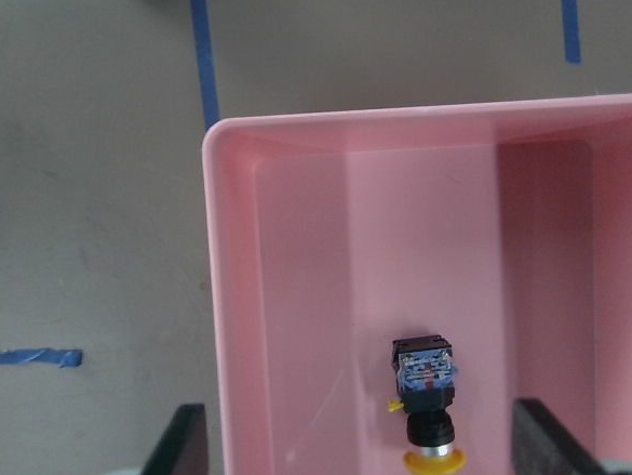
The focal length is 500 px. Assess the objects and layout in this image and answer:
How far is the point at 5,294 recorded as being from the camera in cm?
32.7

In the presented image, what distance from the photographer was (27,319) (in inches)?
12.91

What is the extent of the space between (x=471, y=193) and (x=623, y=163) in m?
0.088

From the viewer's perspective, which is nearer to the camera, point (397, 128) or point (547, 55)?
point (397, 128)

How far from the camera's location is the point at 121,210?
1.056 ft

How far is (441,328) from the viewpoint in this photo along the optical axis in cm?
32.9

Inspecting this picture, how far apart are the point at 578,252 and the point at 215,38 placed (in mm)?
270

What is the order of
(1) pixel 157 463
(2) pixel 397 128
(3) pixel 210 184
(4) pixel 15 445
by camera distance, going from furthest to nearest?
1. (4) pixel 15 445
2. (2) pixel 397 128
3. (3) pixel 210 184
4. (1) pixel 157 463

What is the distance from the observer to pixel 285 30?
12.28 inches

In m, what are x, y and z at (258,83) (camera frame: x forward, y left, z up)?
(0.315, 0.036, 0.097)

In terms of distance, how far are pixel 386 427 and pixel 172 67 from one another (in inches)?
10.63

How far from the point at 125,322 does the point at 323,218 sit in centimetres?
14.6

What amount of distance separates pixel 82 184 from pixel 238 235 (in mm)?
118

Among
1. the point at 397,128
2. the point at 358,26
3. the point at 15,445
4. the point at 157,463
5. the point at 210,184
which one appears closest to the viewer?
the point at 157,463

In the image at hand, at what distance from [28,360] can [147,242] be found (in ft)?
0.367

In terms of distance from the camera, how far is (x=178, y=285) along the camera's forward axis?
32.6cm

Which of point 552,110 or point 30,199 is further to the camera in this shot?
point 30,199

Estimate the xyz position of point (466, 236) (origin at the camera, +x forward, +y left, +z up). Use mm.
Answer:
(324, -97, 1)

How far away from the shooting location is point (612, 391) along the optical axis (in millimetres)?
319

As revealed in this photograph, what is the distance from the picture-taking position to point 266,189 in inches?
12.61

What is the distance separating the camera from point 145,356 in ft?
1.083

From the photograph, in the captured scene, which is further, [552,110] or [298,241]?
[298,241]

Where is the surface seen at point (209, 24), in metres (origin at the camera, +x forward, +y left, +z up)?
(0.312, 0.067, 0.133)
